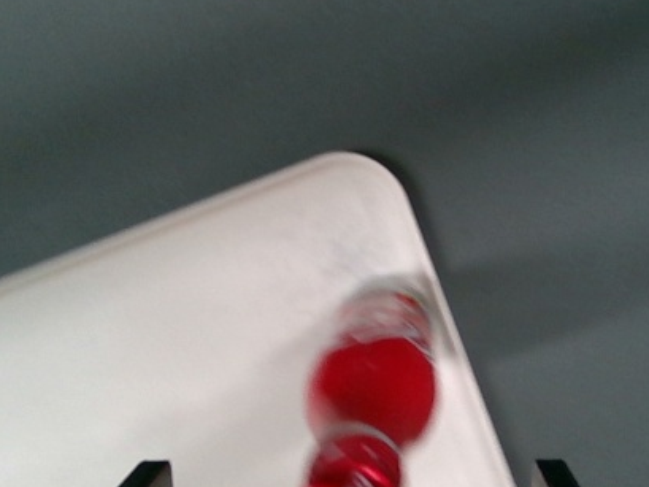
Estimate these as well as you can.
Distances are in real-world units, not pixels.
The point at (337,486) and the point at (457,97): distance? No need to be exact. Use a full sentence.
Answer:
The segment joining the point at (337,486) and the point at (457,97) has a length of 21 centimetres.
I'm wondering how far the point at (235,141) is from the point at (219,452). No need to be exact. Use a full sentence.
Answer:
Between the point at (219,452) and the point at (235,141), the distance is 18 centimetres.
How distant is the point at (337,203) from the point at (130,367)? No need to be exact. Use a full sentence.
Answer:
The 3D distance between the point at (130,367) and the point at (337,203) comes to 15 centimetres.
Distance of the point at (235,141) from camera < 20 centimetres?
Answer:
no
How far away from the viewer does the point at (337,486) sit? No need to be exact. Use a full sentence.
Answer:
The picture puts the point at (337,486) at a depth of 17 centimetres.
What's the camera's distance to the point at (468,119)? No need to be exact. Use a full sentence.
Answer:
The point at (468,119) sits 32 centimetres from the camera.
